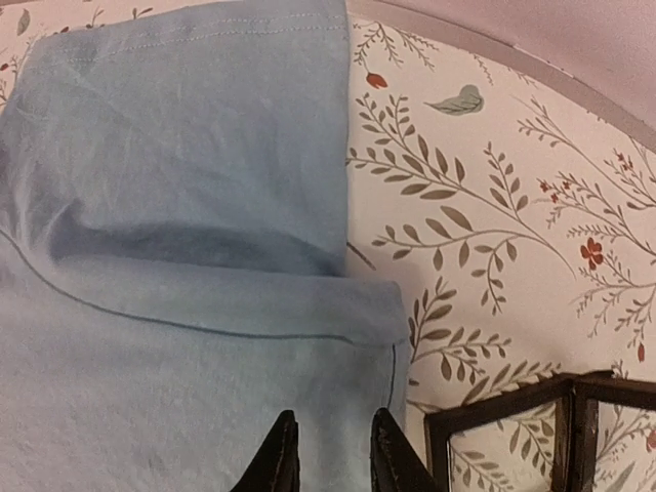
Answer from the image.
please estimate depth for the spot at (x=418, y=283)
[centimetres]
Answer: roughly 12.5 cm
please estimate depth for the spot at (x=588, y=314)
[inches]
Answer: roughly 5.0 in
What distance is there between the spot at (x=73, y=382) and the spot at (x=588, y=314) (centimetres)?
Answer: roughly 22.5 cm
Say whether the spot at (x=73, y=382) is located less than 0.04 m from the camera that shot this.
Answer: no
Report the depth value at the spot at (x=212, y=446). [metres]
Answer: roughly 0.110 m
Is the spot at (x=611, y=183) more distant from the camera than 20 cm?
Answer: no
